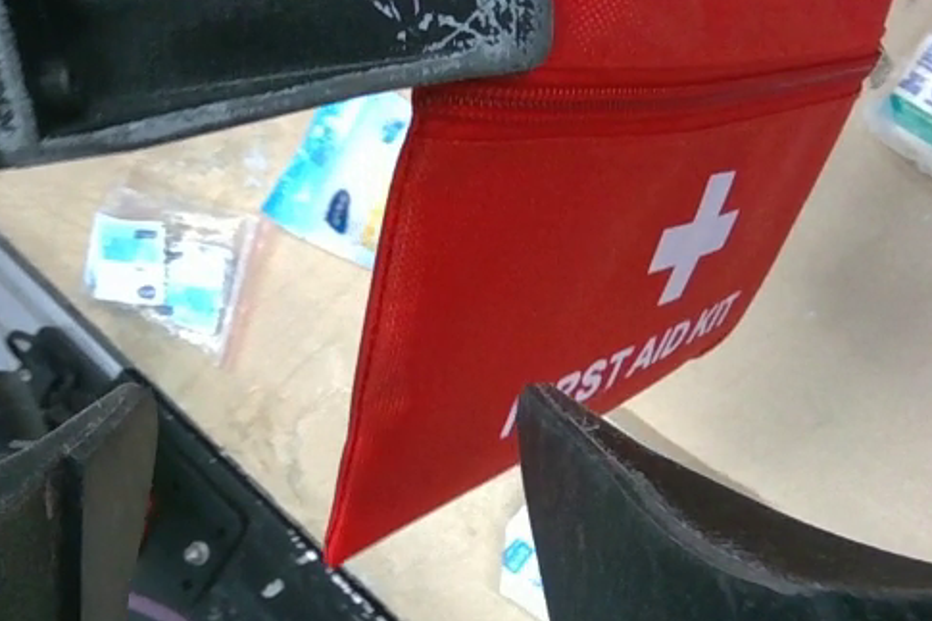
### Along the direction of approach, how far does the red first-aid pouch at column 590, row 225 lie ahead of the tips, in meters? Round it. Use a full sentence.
The fingertips would draw level with the red first-aid pouch at column 590, row 225 after a forward move of 0.04 meters.

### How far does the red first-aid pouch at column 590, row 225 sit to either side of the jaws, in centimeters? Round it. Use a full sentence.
The left/right displacement of the red first-aid pouch at column 590, row 225 relative to the tool tip is 5 centimeters to the right.

